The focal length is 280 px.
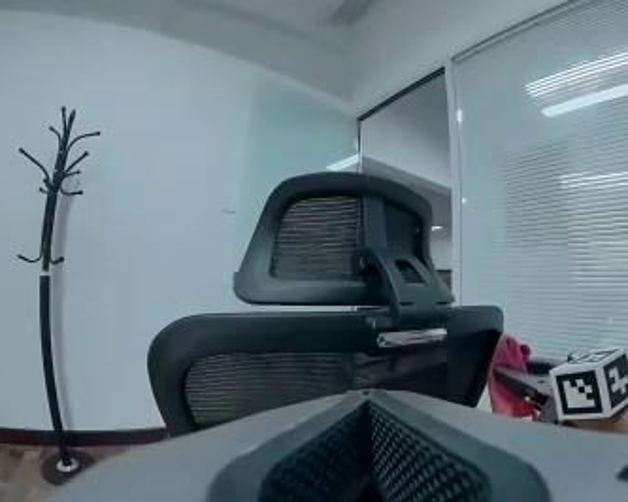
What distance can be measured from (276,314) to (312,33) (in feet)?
8.916

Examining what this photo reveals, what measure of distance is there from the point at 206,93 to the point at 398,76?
1316mm

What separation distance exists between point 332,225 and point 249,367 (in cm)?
21.0

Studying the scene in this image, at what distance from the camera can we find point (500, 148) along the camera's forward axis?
1147 millimetres

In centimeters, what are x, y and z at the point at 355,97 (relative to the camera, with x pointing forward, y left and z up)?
(219.5, -31.9, 129.5)

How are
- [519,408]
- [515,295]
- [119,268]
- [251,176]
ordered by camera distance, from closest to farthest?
[519,408] < [515,295] < [119,268] < [251,176]

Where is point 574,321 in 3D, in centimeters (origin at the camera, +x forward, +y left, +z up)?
(82.7, -100.9, -29.1)

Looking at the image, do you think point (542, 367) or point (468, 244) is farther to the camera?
point (468, 244)

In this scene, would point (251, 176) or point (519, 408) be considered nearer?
point (519, 408)

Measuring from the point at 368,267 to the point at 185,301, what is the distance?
149.4 centimetres

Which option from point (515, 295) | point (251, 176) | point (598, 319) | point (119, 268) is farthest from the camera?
point (251, 176)

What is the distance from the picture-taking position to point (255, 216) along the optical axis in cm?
178.7

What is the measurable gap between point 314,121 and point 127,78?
1283 mm

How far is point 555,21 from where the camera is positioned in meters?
0.842

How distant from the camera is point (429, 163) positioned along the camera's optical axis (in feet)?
5.312

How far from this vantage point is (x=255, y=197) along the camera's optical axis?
1795 mm

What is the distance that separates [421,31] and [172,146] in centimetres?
181.5

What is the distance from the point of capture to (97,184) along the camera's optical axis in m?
1.387

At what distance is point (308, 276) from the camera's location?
0.371 meters

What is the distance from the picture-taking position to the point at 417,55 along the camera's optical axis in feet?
5.314

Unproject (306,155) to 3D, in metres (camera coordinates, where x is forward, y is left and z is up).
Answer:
(1.974, 0.063, 0.676)

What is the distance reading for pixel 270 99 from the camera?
1886 millimetres

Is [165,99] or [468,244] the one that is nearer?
[468,244]
